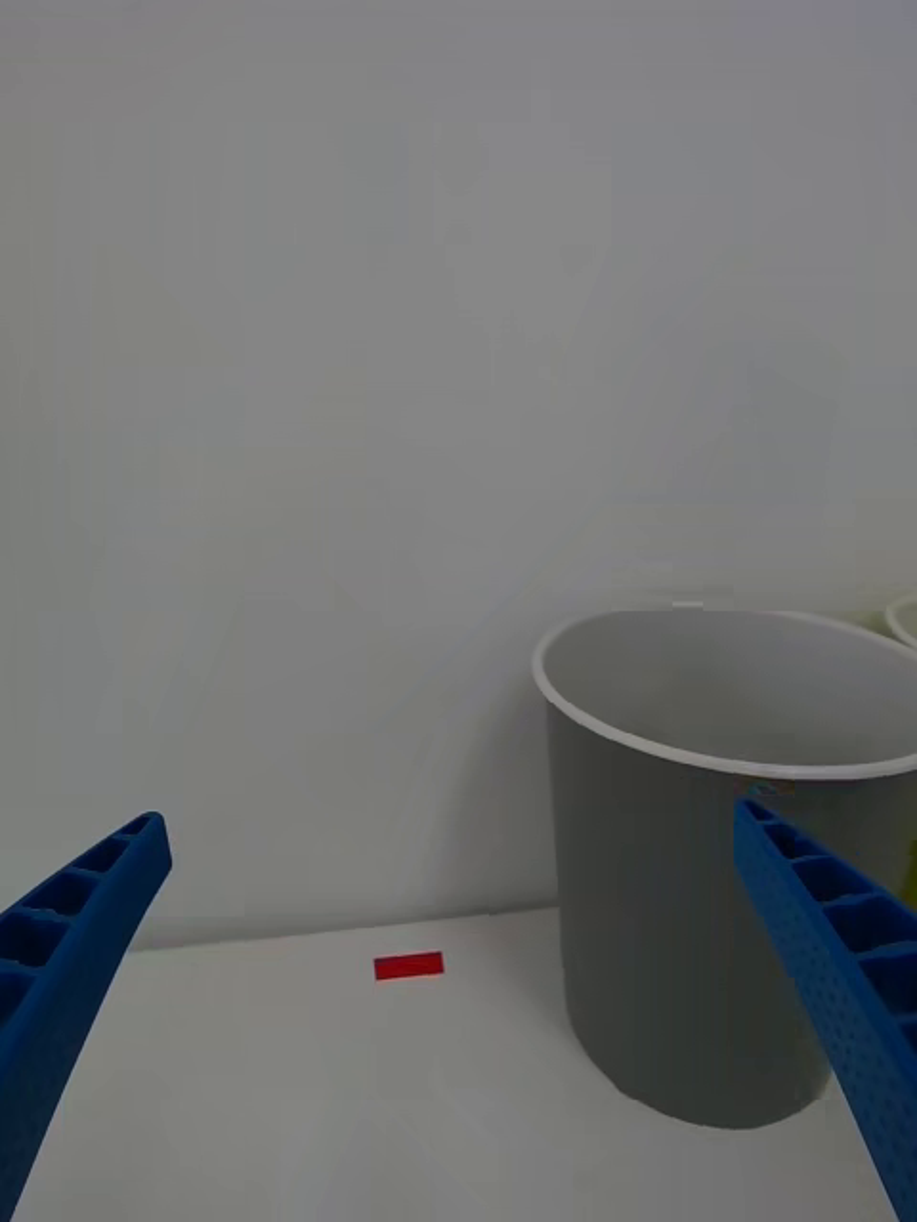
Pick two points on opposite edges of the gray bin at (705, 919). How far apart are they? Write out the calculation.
Actual size ≈ 28.5 cm
Edges: (724, 610), (724, 1127)
Size in the image = 1127 − 610 = 517 px
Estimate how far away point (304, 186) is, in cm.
39.8
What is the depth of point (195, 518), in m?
0.443
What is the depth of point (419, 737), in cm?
50.3
